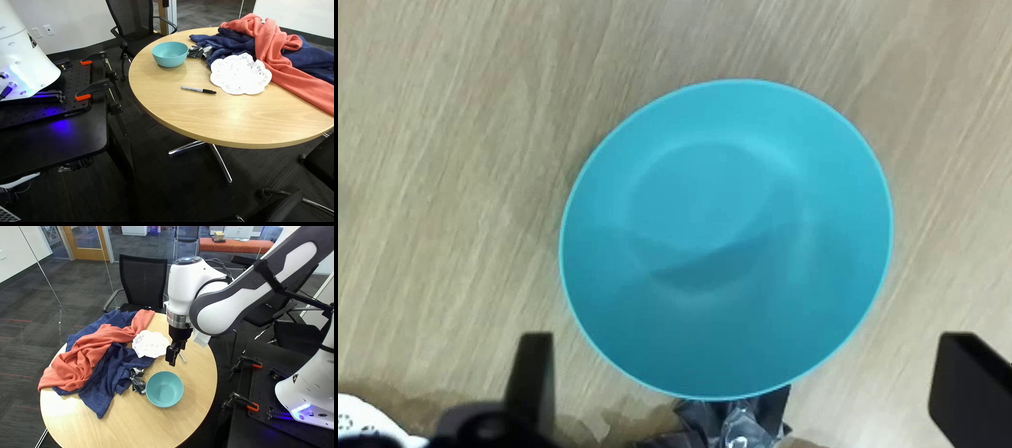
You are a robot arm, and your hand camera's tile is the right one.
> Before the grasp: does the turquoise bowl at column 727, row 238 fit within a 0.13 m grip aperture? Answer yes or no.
No
